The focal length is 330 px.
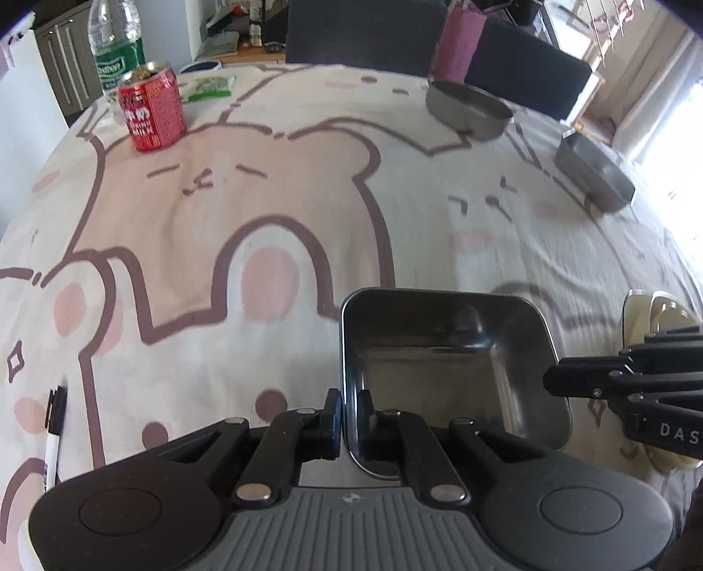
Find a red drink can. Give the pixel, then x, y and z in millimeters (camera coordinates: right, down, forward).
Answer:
[151,112], at (-193, -203, 225)

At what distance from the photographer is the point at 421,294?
17.9 cm

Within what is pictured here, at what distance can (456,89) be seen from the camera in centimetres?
33.3

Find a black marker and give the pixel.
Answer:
[55, 434]

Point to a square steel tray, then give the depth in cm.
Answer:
(444, 364), 20.5 cm

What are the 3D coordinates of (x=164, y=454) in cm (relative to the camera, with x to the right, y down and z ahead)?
(-4.6, 3.3, 6.6)

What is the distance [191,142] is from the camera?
27.5 cm

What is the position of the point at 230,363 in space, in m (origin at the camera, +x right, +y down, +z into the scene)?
(-0.077, 0.026, 0.197)

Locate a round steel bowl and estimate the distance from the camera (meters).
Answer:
(468, 110), 0.300 meters

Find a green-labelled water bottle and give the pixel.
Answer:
(117, 48)

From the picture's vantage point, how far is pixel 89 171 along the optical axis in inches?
9.74

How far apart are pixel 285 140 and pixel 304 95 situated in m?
0.106

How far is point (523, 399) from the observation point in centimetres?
18.6

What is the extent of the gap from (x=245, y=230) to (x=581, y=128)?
8.770 ft

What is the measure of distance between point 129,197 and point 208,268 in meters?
0.131

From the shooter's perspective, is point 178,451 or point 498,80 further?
point 498,80

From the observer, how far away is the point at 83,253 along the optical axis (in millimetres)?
210

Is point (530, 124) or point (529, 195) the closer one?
point (529, 195)

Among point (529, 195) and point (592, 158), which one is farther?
point (592, 158)

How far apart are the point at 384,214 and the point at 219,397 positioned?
0.190 m

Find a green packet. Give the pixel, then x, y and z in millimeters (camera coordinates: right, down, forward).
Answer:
[208,86], at (-191, -316, 325)

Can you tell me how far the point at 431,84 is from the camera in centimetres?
30.9

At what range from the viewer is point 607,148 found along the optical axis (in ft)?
1.451
